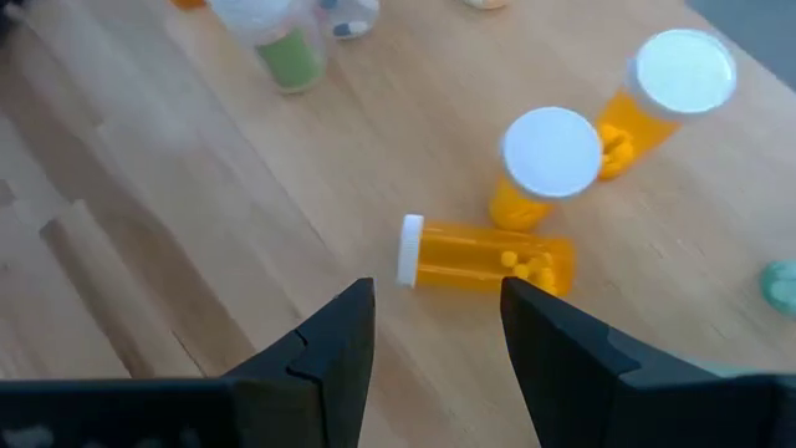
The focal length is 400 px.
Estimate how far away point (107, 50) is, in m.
0.377
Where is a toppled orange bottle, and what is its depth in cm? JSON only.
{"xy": [484, 260], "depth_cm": 14.6}
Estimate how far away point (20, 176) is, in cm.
35.5
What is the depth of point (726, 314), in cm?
15.2
